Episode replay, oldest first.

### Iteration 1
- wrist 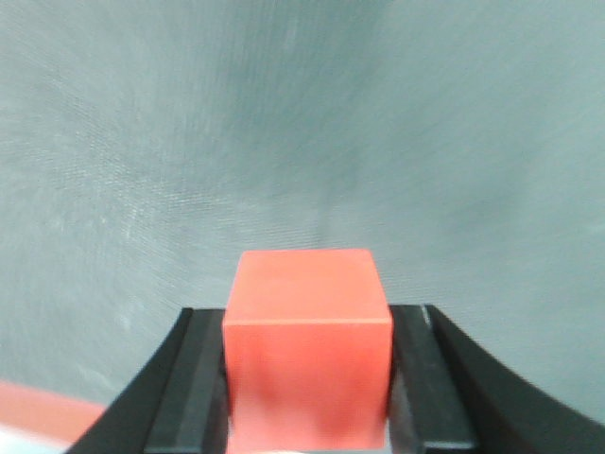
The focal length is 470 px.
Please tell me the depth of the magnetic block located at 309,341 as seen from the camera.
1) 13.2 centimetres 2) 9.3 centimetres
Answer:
2
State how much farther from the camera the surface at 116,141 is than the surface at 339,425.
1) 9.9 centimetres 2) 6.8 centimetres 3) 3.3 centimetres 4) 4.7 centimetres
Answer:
1
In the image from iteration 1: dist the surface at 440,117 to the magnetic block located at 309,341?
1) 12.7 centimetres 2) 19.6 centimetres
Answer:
1
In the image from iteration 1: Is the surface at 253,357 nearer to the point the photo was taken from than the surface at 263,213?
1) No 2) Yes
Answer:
2

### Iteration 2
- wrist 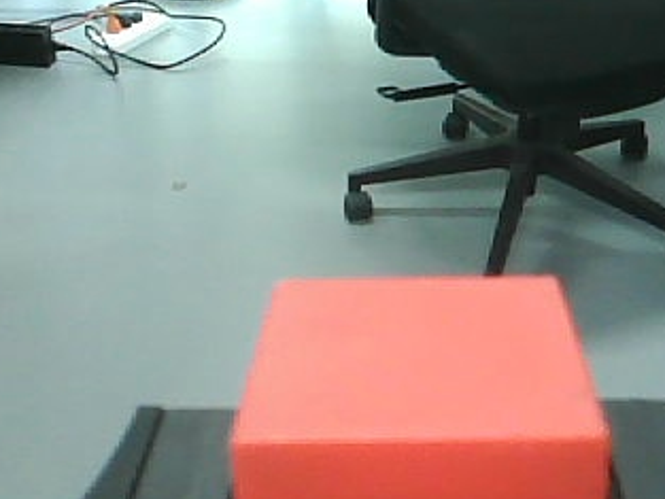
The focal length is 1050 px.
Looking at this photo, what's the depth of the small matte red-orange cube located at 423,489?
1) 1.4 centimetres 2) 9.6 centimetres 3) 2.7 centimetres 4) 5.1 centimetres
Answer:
2
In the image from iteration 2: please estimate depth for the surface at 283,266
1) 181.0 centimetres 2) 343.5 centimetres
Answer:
1

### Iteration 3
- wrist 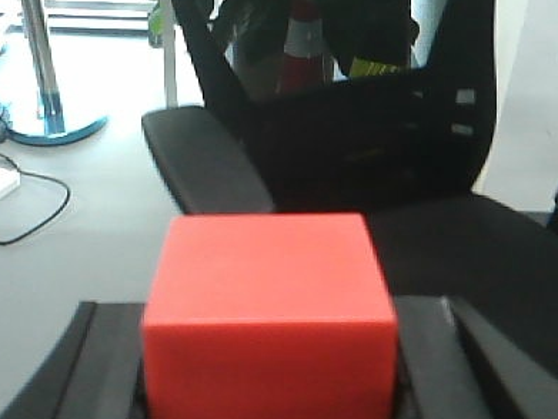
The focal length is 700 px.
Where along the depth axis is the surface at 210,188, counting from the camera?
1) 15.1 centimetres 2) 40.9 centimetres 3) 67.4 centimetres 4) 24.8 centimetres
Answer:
3
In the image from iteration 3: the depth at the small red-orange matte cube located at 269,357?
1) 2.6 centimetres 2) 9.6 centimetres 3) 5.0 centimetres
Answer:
2
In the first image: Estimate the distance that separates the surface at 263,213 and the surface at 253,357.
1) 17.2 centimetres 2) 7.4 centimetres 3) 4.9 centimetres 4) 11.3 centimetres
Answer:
4
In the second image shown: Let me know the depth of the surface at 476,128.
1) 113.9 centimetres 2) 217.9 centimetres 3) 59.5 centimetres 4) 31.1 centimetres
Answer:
2
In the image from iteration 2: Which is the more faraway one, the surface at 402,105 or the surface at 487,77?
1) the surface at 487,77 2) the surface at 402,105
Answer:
2
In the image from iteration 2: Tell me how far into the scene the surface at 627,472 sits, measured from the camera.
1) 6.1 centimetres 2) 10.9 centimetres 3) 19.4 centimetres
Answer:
2
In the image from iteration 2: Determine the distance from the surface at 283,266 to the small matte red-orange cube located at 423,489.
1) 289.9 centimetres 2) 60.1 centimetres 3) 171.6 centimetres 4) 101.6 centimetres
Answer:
3
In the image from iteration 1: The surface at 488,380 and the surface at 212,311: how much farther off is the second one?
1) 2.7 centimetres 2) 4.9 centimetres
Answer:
1
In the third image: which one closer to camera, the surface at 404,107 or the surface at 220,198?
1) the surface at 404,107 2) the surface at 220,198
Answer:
2
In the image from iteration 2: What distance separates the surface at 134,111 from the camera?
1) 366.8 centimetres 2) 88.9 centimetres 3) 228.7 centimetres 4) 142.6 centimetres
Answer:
3
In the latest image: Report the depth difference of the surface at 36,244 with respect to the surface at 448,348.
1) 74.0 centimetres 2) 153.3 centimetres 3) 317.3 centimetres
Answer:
2
